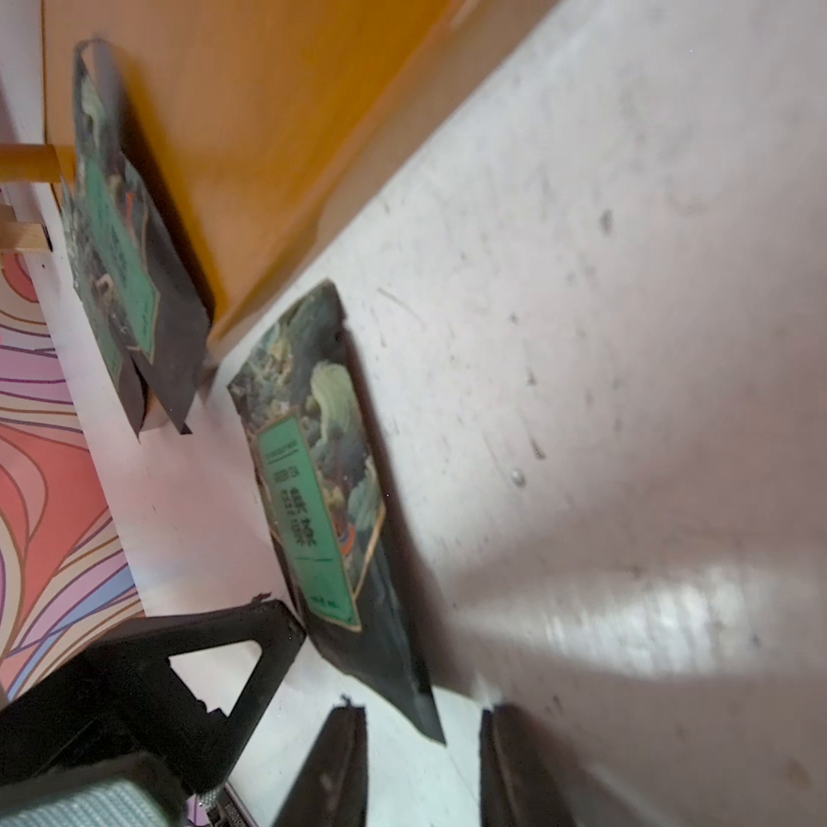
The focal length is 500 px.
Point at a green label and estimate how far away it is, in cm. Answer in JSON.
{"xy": [300, 511], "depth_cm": 12.7}
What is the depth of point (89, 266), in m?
0.201
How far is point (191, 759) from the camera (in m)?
0.172
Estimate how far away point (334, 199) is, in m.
0.080
